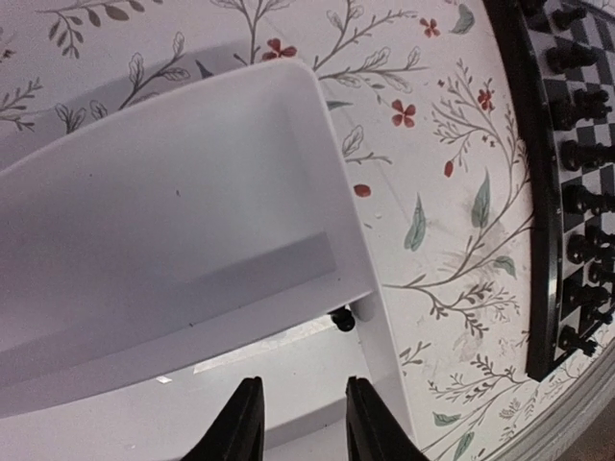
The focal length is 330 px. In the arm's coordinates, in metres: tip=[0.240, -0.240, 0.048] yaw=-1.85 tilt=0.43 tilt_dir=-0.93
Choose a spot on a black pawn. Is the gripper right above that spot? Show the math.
Black pawn: pixel (571, 341)
Going straight down, the gripper lands at: (278, 336)
Gap right in the image ~ 0.195 m
Gap up in the image ~ -0.037 m
Image right, in the arm's axes = (cos(yaw), sin(yaw)) = (cos(-1.85), sin(-1.85)) = (-0.276, -0.961)
Image up, in the arm's axes = (-sin(yaw), cos(yaw)) = (0.961, -0.276)
Move = gap right * image right + gap up * image up = 0.195 * (-0.276, -0.961) + (-0.037) * (0.961, -0.276) = (-0.089, -0.177) m
New position = tip + move = (0.240, -0.240) + (-0.089, -0.177) = (0.151, -0.417) m
Length of the move = sqrt((-0.089)**2 + (-0.177)**2) = 0.198 m
Lined up (within 0.02 m)? 0.198 >= 0.02, so no
